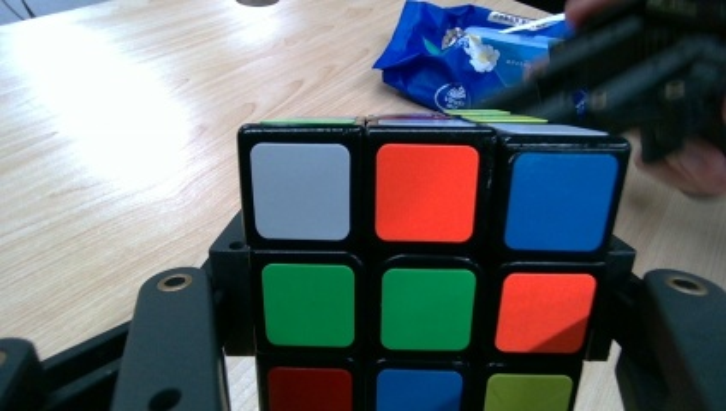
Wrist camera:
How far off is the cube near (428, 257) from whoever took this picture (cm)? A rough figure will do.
7
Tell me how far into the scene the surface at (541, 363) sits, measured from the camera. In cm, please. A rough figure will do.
7
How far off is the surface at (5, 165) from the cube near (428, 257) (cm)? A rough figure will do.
28
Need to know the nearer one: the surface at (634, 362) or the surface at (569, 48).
surface at (634, 362)
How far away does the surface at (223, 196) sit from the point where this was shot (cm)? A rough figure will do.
22
